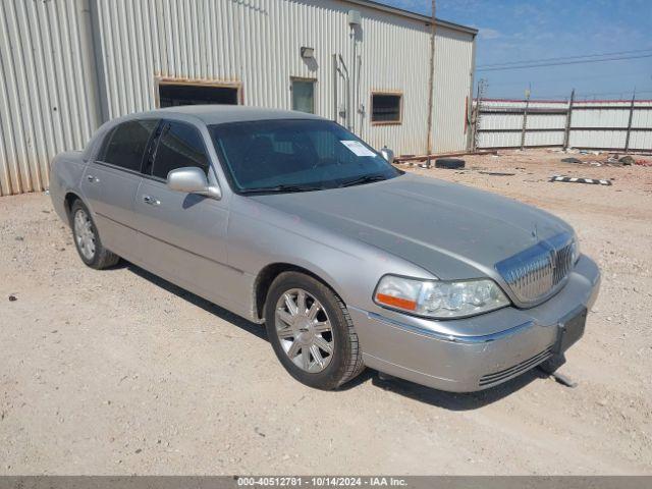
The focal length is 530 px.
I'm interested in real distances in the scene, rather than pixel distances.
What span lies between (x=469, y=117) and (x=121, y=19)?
44.4 feet

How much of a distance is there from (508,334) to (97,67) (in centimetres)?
919

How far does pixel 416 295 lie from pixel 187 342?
1947 mm

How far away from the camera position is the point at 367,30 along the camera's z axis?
1489 cm

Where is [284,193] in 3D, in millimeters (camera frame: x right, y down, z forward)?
(-278, -346, 3584)

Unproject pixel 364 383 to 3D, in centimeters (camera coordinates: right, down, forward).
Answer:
(24, 87, 334)

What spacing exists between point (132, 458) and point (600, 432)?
2465 mm

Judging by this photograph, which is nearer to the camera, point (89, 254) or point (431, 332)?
point (431, 332)

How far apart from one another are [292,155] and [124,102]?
7.15 m

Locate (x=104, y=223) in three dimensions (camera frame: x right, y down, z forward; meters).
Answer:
(-2.04, -0.19, 4.90)

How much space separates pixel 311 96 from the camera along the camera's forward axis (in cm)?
1374

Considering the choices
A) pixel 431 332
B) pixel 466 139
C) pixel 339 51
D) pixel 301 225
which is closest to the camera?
pixel 431 332

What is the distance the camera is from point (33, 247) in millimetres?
6188

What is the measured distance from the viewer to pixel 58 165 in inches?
224

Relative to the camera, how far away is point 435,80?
58.1 ft

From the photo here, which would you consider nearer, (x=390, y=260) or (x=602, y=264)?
(x=390, y=260)

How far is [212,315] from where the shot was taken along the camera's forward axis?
4320 mm

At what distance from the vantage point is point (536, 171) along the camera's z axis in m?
15.4

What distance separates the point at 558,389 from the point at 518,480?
97 cm

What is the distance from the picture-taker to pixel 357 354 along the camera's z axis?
2.95 m

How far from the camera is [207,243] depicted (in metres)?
3.65

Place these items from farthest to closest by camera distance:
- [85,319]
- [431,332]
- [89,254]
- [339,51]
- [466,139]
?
[466,139] → [339,51] → [89,254] → [85,319] → [431,332]

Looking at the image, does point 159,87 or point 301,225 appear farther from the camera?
point 159,87
